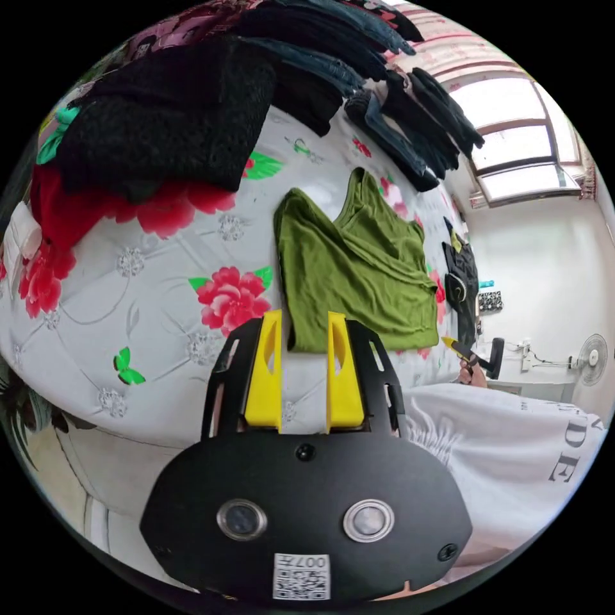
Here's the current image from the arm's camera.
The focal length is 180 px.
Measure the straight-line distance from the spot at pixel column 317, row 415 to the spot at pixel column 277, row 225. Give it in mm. 255 mm.
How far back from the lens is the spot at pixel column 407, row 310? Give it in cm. 37.3 cm.
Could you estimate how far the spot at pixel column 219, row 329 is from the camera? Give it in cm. 16.8 cm.
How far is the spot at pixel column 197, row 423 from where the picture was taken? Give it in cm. 14.0 cm.
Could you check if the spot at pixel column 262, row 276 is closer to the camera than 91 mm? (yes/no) No.
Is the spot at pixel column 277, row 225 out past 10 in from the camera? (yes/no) No.
